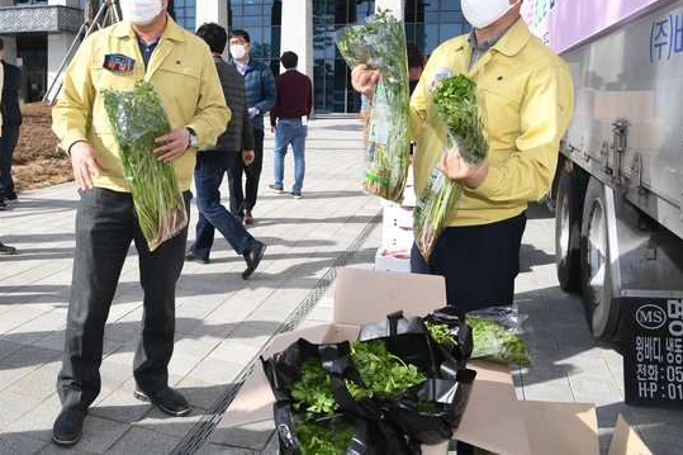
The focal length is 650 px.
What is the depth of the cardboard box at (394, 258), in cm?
497.7
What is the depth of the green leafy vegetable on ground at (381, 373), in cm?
158.7
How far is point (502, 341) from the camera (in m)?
1.86
